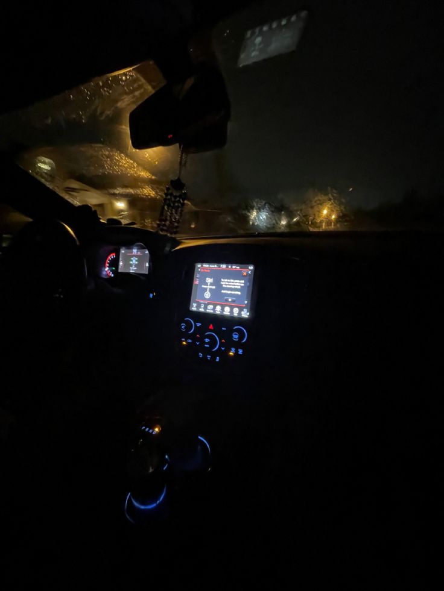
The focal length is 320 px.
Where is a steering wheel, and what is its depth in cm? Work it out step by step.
Location: (46, 264)
Edge pixels: (39, 220), (53, 302)
Span in the image = sqrt((53 - 39)**2 + (302 - 220)**2) = 83 px
Real span ~ 27.9 cm
Distance from the camera = focal length * real span / span in the image = 320 * 27.9 / 83 = 107.6 cm
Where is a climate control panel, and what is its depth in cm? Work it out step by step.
Location: (212, 339)
Edge pixels: (178, 335), (248, 343)
Span in the image = sqrt((248 - 178)**2 + (343 - 335)**2) = 70 px
Real span ~ 18.5 cm
Distance from the camera = focal length * real span / span in the image = 320 * 18.5 / 70 = 84.6 cm
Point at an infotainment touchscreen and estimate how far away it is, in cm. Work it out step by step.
Location: (222, 289)
Edge pixels: (192, 287), (251, 291)
Span in the image = sqrt((251 - 192)**2 + (291 - 287)**2) = 59 px
Real span ~ 15.6 cm
Distance from the camera = focal length * real span / span in the image = 320 * 15.6 / 59 = 84.6 cm
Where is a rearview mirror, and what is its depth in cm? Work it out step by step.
Location: (184, 114)
Edge pixels: (131, 137), (227, 96)
Span in the image = sqrt((227 - 131)**2 + (137 - 96)**2) = 104 px
Real span ~ 26.4 cm
Distance from the camera = focal length * real span / span in the image = 320 * 26.4 / 104 = 81.2 cm
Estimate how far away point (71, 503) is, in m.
0.710
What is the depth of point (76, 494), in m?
0.725
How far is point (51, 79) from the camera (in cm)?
79.9
